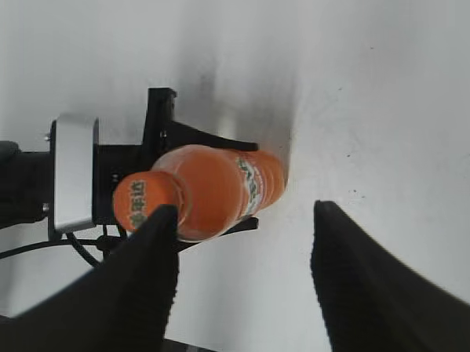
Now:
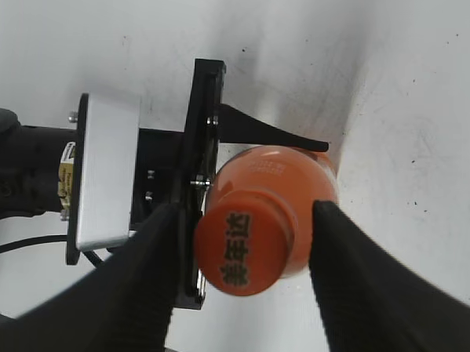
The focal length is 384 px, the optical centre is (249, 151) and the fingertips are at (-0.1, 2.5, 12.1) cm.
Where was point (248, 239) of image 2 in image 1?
[144, 197]
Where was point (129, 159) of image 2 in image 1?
[87, 163]
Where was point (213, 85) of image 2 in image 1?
[164, 107]
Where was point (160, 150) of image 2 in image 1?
[121, 160]
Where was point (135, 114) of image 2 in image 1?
[89, 130]
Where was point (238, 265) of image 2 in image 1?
[139, 214]
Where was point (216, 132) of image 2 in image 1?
[166, 143]
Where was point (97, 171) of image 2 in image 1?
[65, 173]
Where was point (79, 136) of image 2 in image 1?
[51, 149]
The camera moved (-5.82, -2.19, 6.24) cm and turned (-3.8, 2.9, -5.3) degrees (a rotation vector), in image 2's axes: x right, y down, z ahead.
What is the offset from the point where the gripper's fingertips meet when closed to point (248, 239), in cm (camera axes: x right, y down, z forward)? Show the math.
Same point in image 1: (144, 197)
Lens distortion: small
Corrected for the turn = (144, 197) rotated by (3.8, -2.9, 5.3) degrees = (121, 161)
Disparity in x = 121 - 248 = -127 px
Pixels from centre = 121 - 249 = -128 px
Depth = (focal length * move right - pixels from centre * move ahead) / disparity = (384 * (-5.82) - (-128) * 6.24) / (-127) = (-2234.88 - (-798.72)) / (-127) = -1436.16 / (-127) = 11.3 cm
Right of the camera = (x - centre x) * depth / focal length = (248 - 249) * 11.3 / 384 = 0.0 cm
Down from the camera = (y - centre y) * depth / focal length = (239 - 151) * 11.3 / 384 = 2.6 cm
Offset = (right, down, depth) - fingertips = (0.0, 2.6, 11.3) - (-0.1, 2.5, 12.1) = (0.1, 0.1, -0.8) cm
Between the fingers? yes
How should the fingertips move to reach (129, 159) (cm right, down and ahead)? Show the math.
Same point in image 1: (87, 163)
Lens distortion: small
Corrected for the turn = (87, 163) rotated by (3.8, -2.9, 5.3) degrees = (64, 121)
Disparity in x = 64 - 129 = -65 px
Pixels from centre = 64 - 249 = -185 px
Depth = (focal length * move right - pixels from centre * move ahead) / disparity = (384 * (-5.82) - (-185) * 6.24) / (-65) = (-2234.88 - (-1154.4)) / (-65) = -1080.48 / (-65) = 16.6 cm
Right of the camera = (x - centre x) * depth / focal length = (129 - 249) * 16.6 / 384 = -5.2 cm
Down from the camera = (y - centre y) * depth / focal length = (159 - 151) * 16.6 / 384 = 0.3 cm
Offset = (right, down, depth) - fingertips = (-5.2, 0.3, 16.6) - (-0.1, 2.5, 12.1) = (-5.1, -2.2, 4.5) cm
Between the fingers? no
